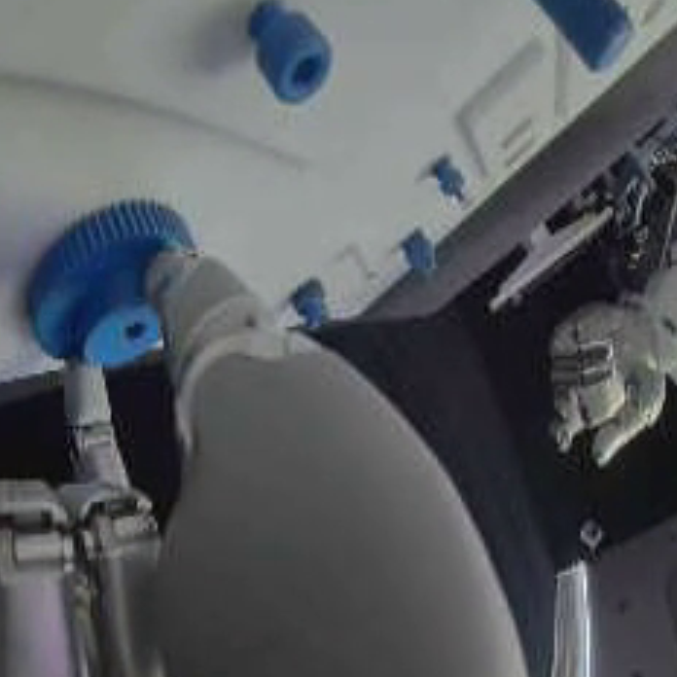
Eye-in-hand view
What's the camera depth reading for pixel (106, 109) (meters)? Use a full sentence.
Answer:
Along the camera's viewing axis, pixel (106, 109) is 0.073 metres out.
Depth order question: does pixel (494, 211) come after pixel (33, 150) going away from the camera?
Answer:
yes
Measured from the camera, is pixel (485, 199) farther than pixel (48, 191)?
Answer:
yes
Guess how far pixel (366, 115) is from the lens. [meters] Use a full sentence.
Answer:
Relative to the camera, pixel (366, 115) sits at a depth of 0.125 metres.
